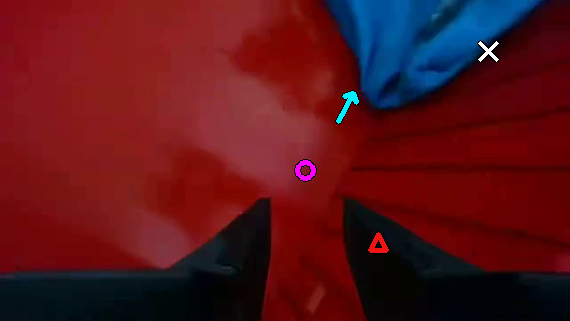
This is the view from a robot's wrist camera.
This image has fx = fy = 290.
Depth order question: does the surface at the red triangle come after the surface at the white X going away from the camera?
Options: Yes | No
No
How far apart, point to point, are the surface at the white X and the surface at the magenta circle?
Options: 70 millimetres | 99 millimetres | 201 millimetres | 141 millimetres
141 millimetres
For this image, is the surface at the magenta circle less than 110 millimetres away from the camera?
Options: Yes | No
No
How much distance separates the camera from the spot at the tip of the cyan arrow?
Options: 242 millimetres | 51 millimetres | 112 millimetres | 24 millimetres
242 millimetres
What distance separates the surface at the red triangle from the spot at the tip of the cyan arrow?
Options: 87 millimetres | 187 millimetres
187 millimetres
